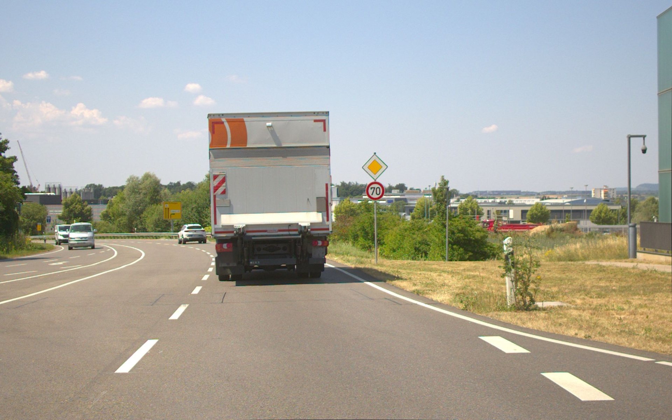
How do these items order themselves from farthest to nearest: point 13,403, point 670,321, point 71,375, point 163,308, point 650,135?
point 650,135, point 163,308, point 670,321, point 71,375, point 13,403

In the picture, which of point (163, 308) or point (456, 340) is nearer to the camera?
point (456, 340)

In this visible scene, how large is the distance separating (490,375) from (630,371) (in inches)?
51.8

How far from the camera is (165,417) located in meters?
8.51

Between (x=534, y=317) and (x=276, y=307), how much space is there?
4171 millimetres

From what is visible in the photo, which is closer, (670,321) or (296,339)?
(296,339)

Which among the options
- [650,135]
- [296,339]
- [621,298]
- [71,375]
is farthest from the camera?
[650,135]

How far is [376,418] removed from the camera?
332 inches

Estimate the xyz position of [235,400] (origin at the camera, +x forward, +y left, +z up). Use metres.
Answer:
(9.12, 0.75, -1.47)

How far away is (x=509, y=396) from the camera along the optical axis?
9.39 m

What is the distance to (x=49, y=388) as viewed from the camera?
32.1 ft

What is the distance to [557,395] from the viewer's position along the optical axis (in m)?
9.40

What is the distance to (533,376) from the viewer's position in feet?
33.8

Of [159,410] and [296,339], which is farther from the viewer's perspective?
[296,339]

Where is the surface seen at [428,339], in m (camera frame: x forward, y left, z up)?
(13.16, -1.04, -1.46)

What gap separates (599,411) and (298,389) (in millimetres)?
2443

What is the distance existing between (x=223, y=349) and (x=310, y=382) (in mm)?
2579

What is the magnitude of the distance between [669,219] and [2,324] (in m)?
34.4

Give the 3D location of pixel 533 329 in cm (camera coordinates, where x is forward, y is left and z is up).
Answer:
(1427, -238, -146)

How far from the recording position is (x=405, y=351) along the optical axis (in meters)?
12.1

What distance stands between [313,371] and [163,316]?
6509 millimetres

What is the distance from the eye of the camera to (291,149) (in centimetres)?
2461

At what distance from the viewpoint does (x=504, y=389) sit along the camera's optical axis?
9.64m
